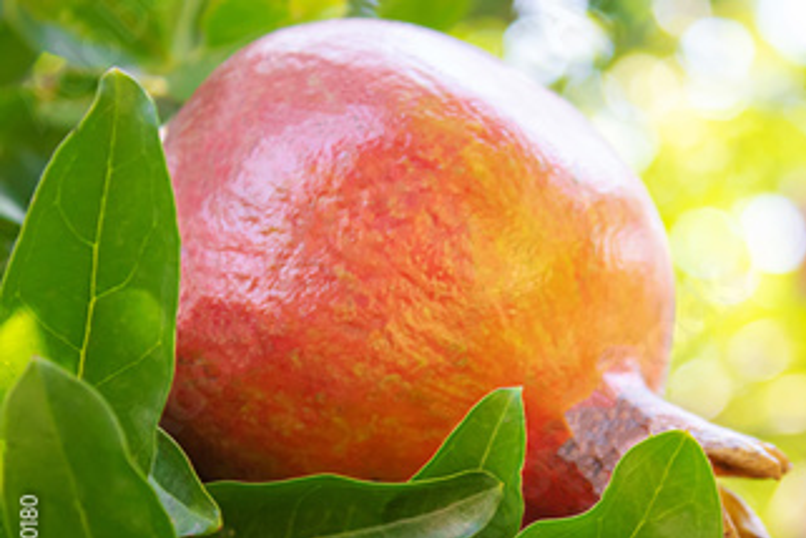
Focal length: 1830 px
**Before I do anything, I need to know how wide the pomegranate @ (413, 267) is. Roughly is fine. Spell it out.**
Seven centimetres.

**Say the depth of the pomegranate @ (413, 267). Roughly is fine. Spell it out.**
Twenty-eight centimetres.

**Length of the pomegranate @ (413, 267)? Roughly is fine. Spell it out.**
Eleven centimetres.

